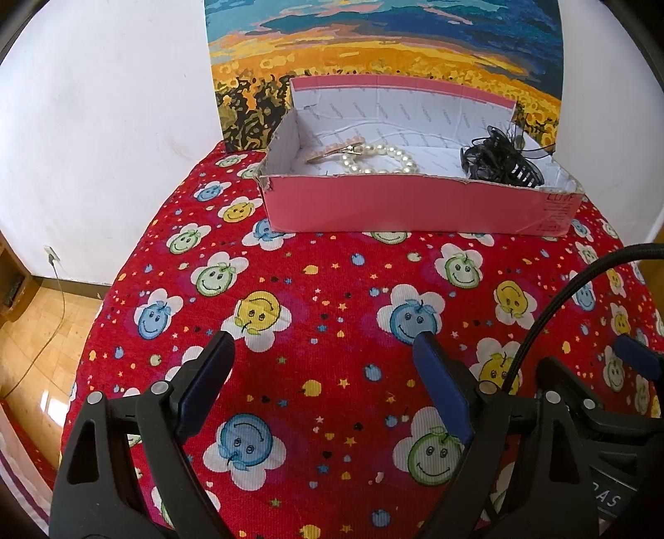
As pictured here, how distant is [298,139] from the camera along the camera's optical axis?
286 millimetres

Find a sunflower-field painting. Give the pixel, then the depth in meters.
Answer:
[382,54], 0.218 meters

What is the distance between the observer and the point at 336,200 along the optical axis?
6.37 inches

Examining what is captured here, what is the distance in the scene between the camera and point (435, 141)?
0.908 ft

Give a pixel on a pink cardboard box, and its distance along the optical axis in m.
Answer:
(415, 205), 0.159 m

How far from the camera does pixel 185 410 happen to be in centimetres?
6.1

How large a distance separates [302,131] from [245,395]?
0.283 metres

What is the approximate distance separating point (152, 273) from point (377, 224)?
0.584 ft

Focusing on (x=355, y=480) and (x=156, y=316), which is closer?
(x=355, y=480)

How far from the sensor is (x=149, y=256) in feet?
0.607

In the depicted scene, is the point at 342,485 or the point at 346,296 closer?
the point at 342,485

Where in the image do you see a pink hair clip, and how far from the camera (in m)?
(336, 151), 0.246 m

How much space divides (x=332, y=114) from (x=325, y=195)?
16.9cm

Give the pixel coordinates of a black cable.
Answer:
[556, 307]

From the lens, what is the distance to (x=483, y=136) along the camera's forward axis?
0.255 meters

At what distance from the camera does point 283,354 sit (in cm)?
12.8

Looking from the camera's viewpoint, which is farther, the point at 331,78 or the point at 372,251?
the point at 331,78

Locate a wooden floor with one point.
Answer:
(37, 332)

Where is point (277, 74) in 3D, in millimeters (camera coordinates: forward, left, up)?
(244, 57, 232)

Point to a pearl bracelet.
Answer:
(384,160)

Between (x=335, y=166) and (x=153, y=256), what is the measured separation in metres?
0.194

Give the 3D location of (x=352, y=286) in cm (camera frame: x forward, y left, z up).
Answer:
(15.2, -1.7, -1.2)

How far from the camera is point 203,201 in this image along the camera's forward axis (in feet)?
0.763
